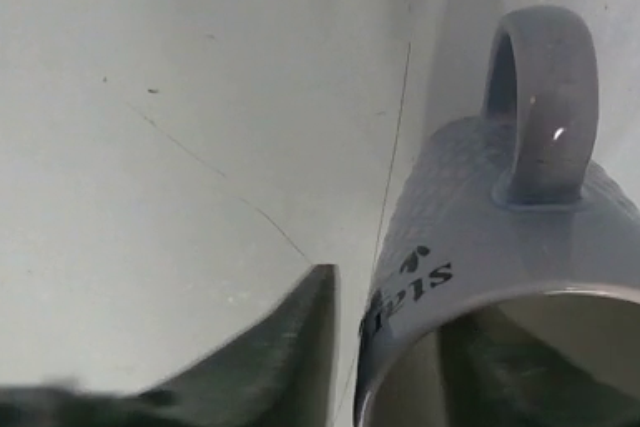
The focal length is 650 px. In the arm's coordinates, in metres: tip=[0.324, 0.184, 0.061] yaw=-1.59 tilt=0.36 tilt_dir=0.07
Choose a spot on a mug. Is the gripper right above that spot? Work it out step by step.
Mug: pixel (511, 231)
Spot straight below the gripper: (386, 276)
Gap right in the picture: about 0.022 m
Gap up in the picture: about 0.028 m
Picture right, in the arm's axes = (cos(yaw), sin(yaw)) = (cos(-1.59), sin(-1.59)) = (-0.019, -1.000)
Picture up, in the arm's axes = (-sin(yaw), cos(yaw)) = (1.000, -0.019)
Move = gap right * picture right + gap up * picture up = 0.022 * (-0.019, -1.000) + 0.028 * (1.000, -0.019) = (0.028, -0.023) m
Target = tip + move = (0.324, 0.184) + (0.028, -0.023) = (0.352, 0.161) m
Distance to move = sqrt(0.028^2 + (-0.023)^2) = 0.036 m
Lined up (within 0.02 m)? 0.036 >= 0.02, so no
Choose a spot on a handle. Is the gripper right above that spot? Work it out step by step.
Handle: pixel (544, 67)
Spot straight below the gripper: (386, 276)
Gap right in the picture: about 0.027 m
Gap up in the picture: about 0.055 m
Picture right, in the arm's axes = (cos(yaw), sin(yaw)) = (cos(-1.59), sin(-1.59)) = (-0.019, -1.000)
Picture up, in the arm's axes = (-sin(yaw), cos(yaw)) = (1.000, -0.019)
Move = gap right * picture right + gap up * picture up = 0.027 * (-0.019, -1.000) + 0.055 * (1.000, -0.019) = (0.054, -0.028) m
Target = tip + move = (0.324, 0.184) + (0.054, -0.028) = (0.378, 0.156) m
Distance to move = sqrt(0.054^2 + (-0.028)^2) = 0.061 m
Lined up (within 0.02 m)? 0.061 >= 0.02, so no
